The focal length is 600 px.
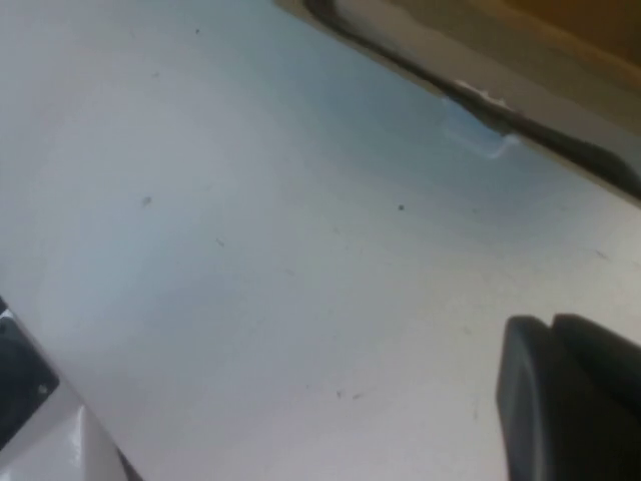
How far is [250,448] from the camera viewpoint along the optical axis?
0.371 metres

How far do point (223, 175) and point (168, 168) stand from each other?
48 millimetres

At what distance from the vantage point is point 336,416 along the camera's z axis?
363mm

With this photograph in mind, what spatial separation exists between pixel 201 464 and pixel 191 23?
355 mm

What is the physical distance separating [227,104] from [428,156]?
0.543 ft

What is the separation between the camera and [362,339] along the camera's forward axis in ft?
1.232

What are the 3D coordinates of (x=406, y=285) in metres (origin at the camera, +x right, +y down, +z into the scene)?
(0.059, 0.024, 0.380)

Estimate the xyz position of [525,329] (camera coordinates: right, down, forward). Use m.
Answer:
(0.036, 0.014, 0.104)

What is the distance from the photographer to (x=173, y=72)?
1.640 ft

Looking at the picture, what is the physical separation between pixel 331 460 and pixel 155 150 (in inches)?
10.60

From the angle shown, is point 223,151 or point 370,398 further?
point 223,151

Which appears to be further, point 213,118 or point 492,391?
point 213,118

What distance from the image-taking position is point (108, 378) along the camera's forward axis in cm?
41.6

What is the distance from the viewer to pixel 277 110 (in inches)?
18.02

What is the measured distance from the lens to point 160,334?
417mm

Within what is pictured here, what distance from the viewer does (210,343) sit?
0.404 metres

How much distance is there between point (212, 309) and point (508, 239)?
19.8cm

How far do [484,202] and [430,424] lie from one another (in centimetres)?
14.1

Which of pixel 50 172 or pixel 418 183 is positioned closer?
pixel 418 183

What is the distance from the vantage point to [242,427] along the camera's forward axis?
1.238 ft

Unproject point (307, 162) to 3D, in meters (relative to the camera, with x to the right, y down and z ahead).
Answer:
(-0.003, -0.061, 0.433)
